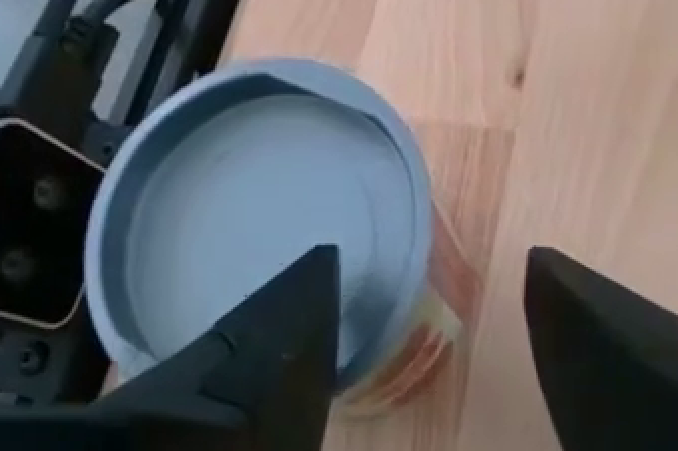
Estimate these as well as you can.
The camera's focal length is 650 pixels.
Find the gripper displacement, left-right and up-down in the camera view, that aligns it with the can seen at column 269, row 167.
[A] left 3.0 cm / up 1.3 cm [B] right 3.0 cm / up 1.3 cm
A

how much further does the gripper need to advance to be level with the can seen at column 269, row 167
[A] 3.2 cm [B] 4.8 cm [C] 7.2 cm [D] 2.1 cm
D

